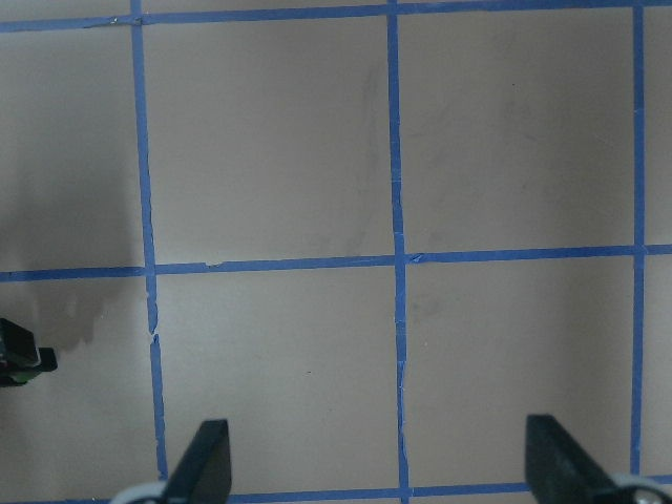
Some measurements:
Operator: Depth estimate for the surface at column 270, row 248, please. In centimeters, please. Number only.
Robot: 47.5
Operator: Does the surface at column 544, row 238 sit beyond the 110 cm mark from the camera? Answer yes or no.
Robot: no
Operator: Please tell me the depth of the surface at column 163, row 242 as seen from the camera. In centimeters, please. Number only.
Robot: 47.3
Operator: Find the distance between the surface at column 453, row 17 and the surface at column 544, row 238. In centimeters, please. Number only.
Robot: 23.0
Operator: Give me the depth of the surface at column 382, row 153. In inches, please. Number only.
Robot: 18.5
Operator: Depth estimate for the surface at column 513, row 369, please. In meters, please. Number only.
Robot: 0.488
